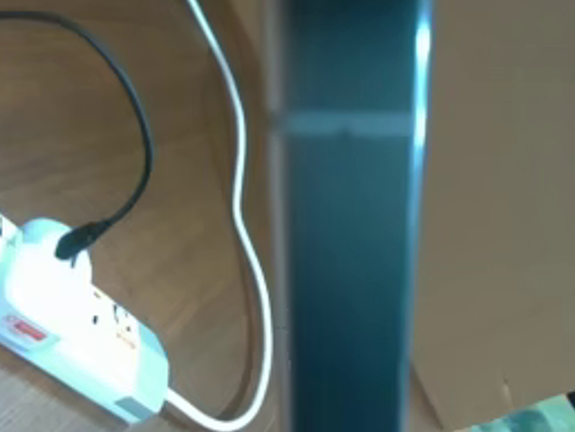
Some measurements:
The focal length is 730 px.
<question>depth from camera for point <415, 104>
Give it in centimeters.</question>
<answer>I'd estimate 4.7 centimeters.</answer>
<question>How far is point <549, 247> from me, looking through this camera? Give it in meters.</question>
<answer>Roughly 0.887 meters.</answer>
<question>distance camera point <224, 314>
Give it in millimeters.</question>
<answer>It's roughly 639 millimeters from the lens.</answer>
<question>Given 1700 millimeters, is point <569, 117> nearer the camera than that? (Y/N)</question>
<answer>Y.</answer>
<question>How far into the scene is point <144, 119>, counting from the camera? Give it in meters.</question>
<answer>About 0.639 meters.</answer>
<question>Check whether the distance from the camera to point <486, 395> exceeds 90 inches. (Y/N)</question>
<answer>N.</answer>
